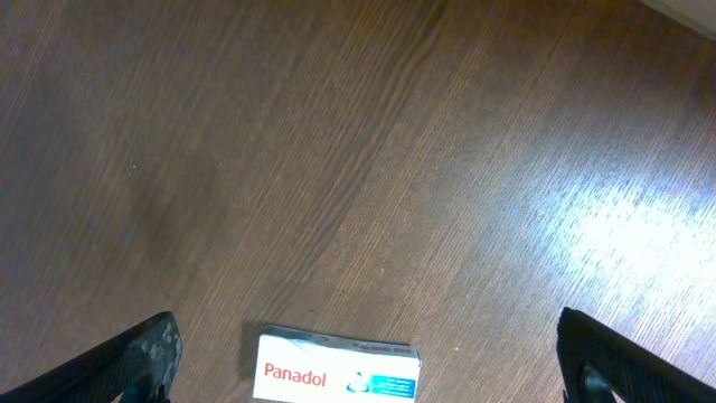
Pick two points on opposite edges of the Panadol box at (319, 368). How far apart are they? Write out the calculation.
Physical size ≈ 11.8 cm
Endpoints: (258, 360), (416, 383)
Size in the image = √((416 - 258)² + (383 - 360)²) = 160 px
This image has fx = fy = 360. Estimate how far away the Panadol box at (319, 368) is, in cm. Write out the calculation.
Distance = focal length · physical size / size in the image = 360 · 11.8 / 160 = 26.6 cm
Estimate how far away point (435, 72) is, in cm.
28.0
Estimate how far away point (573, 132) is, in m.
0.28
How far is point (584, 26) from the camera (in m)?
0.27
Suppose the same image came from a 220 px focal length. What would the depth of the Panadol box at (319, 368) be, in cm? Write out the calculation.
Distance = focal length · physical size / size in the image = 220 · 11.8 / 160 = 16.2 cm
